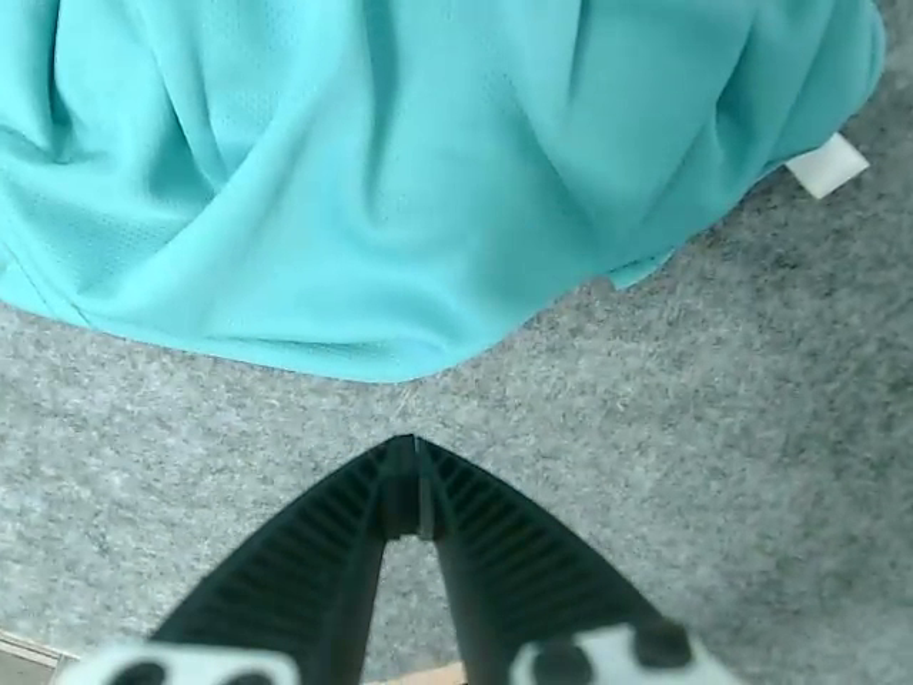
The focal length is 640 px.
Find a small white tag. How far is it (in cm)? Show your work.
Pixel: (828, 163)
Endpoints: (816, 148), (841, 185)
Apparent span = √((841 − 816)² + (185 − 148)²) = 45 px
Actual span ≈ 1.1 cm
Distance from the camera = focal length × actual span ÷ apparent span = 640 × 1.1 ÷ 45 = 15.6 cm
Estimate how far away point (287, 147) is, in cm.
13.1
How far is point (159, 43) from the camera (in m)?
0.131
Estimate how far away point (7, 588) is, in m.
0.218
